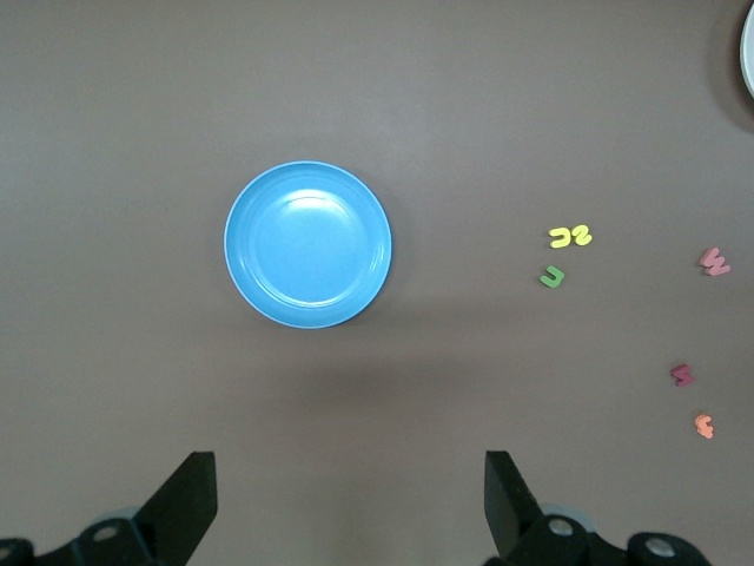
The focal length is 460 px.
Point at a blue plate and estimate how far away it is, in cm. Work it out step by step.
Location: (308, 229)
Edges: (308, 162), (308, 328)
Size in pixels = 328 − 162 = 166 px
True size ≈ 19.6 cm
Depth = focal length × true size ÷ size in pixels = 460 × 19.6 ÷ 166 = 54.3 cm
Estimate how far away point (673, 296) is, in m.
0.573
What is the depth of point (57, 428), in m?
0.601
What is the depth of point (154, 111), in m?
0.536
